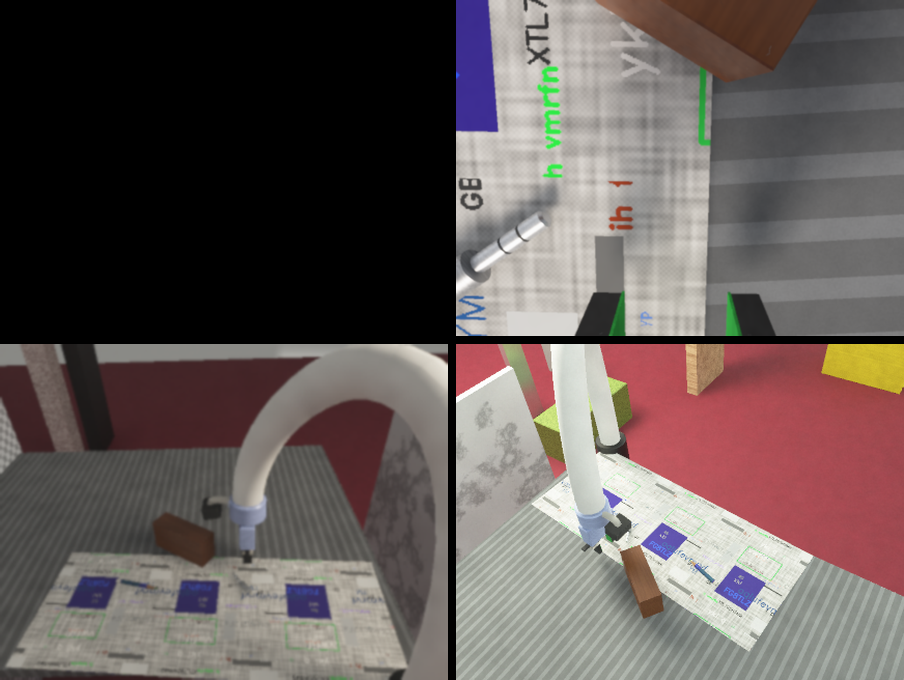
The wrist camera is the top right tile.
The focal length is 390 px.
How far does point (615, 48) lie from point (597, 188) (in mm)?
46

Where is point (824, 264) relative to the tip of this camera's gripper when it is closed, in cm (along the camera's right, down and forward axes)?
(5.2, -1.3, 1.5)

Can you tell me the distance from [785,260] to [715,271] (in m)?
0.025

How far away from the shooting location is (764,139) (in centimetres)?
12.7

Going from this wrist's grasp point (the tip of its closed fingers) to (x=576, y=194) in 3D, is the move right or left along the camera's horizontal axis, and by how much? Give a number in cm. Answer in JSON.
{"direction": "left", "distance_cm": 3.3}

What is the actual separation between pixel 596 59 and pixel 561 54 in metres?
0.011

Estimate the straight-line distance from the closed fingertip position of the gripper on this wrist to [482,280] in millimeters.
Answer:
65

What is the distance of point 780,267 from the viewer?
135 millimetres

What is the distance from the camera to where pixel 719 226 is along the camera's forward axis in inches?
5.22

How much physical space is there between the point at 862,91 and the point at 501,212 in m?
0.125

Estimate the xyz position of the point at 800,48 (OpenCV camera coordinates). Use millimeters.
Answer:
(38, -37, 121)

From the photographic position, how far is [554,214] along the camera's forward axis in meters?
0.131

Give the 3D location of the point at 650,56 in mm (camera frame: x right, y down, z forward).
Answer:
(-9, -34, 121)

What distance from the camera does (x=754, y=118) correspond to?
125 millimetres

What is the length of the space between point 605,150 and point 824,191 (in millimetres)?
74

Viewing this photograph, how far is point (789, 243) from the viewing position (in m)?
0.133

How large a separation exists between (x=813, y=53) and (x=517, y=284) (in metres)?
0.126

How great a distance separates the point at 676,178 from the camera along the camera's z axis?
0.128 m

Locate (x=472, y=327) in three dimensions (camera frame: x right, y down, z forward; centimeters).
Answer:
(-7.5, 5.8, 14.0)

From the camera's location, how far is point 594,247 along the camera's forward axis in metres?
0.133

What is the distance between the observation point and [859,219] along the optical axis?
5.17 inches
